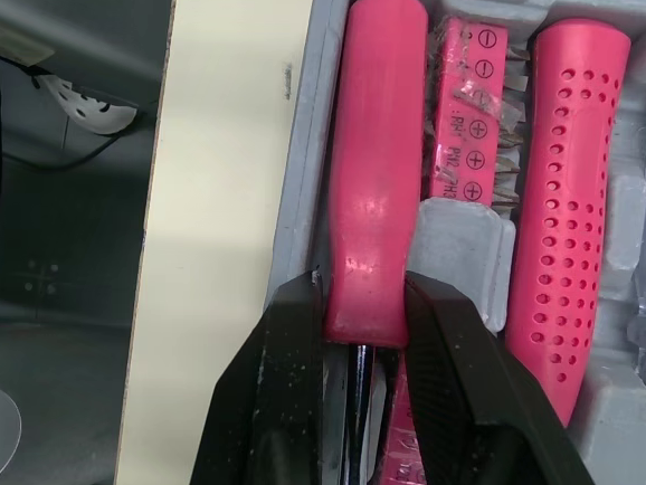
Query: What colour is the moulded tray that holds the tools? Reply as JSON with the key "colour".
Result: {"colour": "grey"}
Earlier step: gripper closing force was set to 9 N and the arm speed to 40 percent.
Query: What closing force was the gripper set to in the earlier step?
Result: 9 N
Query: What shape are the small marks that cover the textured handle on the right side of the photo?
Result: Round or oval dots
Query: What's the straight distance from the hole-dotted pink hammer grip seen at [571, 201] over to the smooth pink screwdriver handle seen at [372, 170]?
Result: 5.2 centimeters
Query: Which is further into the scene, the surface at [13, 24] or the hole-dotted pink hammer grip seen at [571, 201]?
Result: the surface at [13, 24]
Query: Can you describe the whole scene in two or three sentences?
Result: A dark two-fingered gripper is positioned over a grey moulded tool case, with its fingers on either side of a smooth-handled tool. Next to that tool are a bit holder with printed symbols and a handle patterned with dots. To the left are a pale flat board and a dark area with a white spotted object in it.
